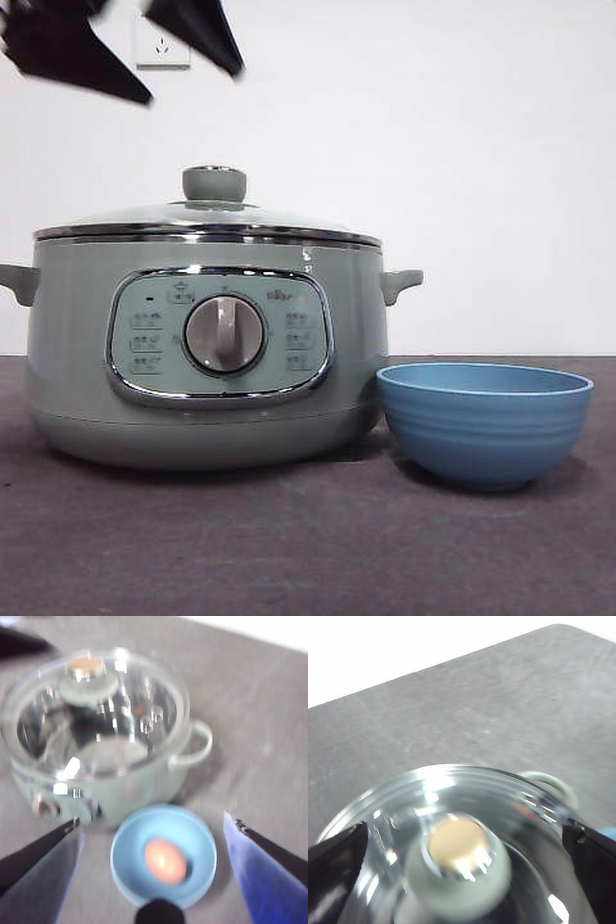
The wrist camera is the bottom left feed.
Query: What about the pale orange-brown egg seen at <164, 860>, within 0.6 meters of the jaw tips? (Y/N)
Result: Y
